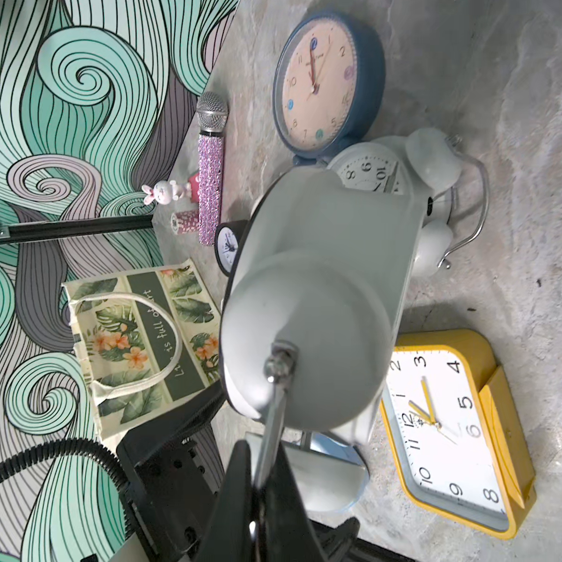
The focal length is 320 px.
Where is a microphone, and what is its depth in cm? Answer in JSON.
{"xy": [211, 110], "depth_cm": 49.3}
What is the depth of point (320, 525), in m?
0.471
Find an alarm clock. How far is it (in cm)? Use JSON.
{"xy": [330, 71], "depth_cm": 32.1}
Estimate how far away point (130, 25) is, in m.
0.464
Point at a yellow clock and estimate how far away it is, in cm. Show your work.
Pixel: (448, 408)
Edges: (393, 455), (518, 418)
Apparent size = √((518 − 393)² + (455 − 418)²) = 130 px
Real size ≈ 11.6 cm
Distance = focal length × real size ÷ apparent size = 320 × 11.6 ÷ 130 = 28.6 cm
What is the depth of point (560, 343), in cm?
22.8
